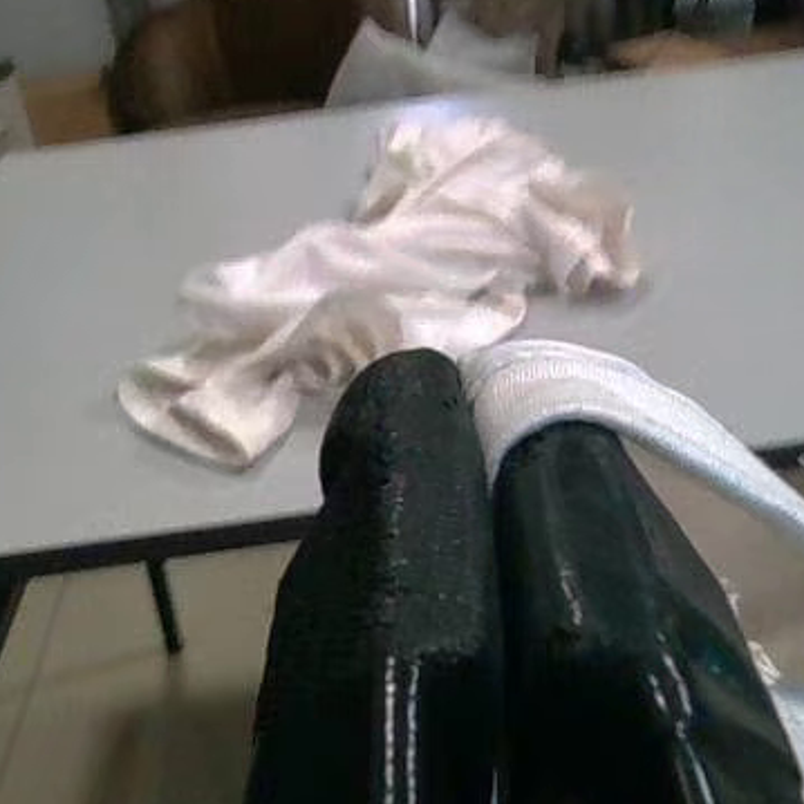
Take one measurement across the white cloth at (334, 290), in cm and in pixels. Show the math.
Real size ≈ 29.9 cm
Edge pixels: (118, 392), (580, 174)
Size in pixels = √((580 − 118)² + (392 − 174)²) = 511 px
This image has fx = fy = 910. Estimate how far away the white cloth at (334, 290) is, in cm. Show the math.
Depth = focal length × real size / size in pixels = 910 × 29.9 / 511 = 53.2 cm
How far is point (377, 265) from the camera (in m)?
0.493
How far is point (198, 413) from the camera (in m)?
0.419
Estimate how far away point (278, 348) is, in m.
0.441
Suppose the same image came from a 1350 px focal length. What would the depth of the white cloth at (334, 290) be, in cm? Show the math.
Depth = focal length × real size / size in pixels = 1350 × 29.9 / 511 = 79.0 cm
